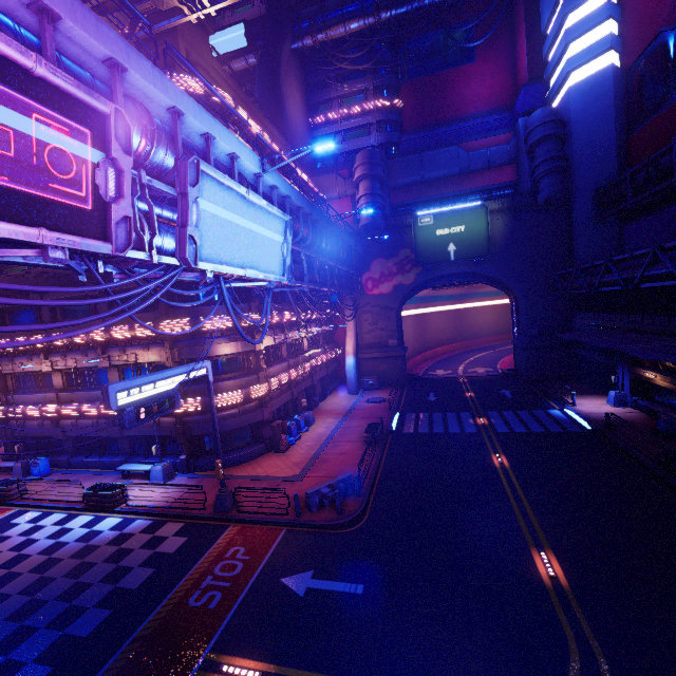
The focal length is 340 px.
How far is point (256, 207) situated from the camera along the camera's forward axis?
13.2 metres

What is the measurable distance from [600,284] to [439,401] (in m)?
15.2

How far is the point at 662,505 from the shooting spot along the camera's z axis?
13562 millimetres

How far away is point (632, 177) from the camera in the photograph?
25.2 metres

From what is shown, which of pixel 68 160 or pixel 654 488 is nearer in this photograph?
pixel 68 160

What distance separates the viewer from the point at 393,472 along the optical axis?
1859 cm

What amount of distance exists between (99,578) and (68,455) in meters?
15.0

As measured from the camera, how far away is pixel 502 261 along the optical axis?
34938mm

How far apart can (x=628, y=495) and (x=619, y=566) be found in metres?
4.95

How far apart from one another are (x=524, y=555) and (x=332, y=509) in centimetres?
764

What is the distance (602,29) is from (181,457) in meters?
47.9

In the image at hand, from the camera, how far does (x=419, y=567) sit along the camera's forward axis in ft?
38.2

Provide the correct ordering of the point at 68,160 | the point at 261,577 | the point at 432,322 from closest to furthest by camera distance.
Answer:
the point at 68,160 < the point at 261,577 < the point at 432,322

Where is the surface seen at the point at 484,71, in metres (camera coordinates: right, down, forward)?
(18.58, -33.88, 42.94)

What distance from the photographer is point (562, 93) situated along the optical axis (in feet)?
111

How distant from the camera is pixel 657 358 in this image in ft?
45.8

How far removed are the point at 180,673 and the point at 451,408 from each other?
24492 millimetres

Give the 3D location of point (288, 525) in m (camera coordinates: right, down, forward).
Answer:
(-2.14, 8.18, 14.74)

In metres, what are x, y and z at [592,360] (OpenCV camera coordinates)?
(22.89, 2.05, 30.45)

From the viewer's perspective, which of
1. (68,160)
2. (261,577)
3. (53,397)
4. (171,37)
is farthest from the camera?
(53,397)

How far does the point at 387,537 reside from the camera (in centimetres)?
1338

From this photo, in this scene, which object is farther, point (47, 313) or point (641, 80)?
point (641, 80)

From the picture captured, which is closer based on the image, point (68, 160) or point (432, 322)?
point (68, 160)
